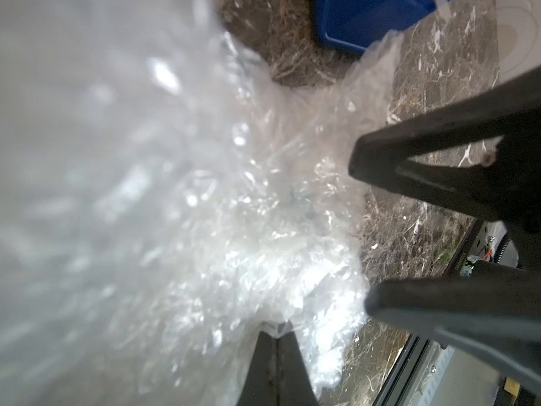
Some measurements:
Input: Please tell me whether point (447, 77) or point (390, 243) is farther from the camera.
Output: Point (447, 77).
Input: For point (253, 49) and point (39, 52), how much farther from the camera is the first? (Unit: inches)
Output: 1.8 inches.
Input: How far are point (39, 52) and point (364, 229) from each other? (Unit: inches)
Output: 8.7 inches.
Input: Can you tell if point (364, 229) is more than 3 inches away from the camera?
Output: Yes.
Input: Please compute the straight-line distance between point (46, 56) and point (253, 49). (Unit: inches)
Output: 3.6 inches.
